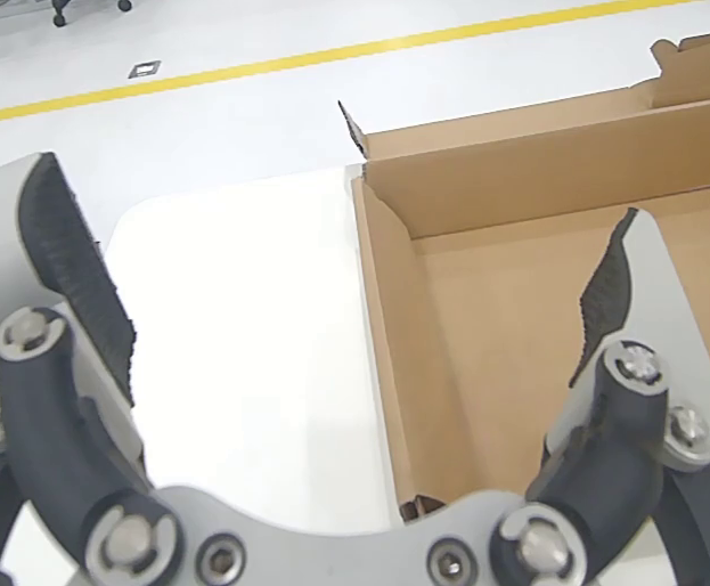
The picture puts the spot at pixel (x=522, y=295) at a depth of 364 mm.
From the lens, the spot at pixel (x=455, y=323) is about 358 mm away.
The depth of the spot at pixel (x=43, y=406) is 72 mm.
The picture puts the spot at pixel (x=100, y=437) at a depth of 77 mm.
Comparing the spot at pixel (x=225, y=13) and the spot at pixel (x=539, y=405), the smaller distance from the camera belongs to the spot at pixel (x=539, y=405).
The scene depth at the spot at pixel (x=321, y=98) is 1820 mm.
The distance separating the spot at pixel (x=225, y=13) and the spot at pixel (x=522, y=295) is roughly 2496 mm.
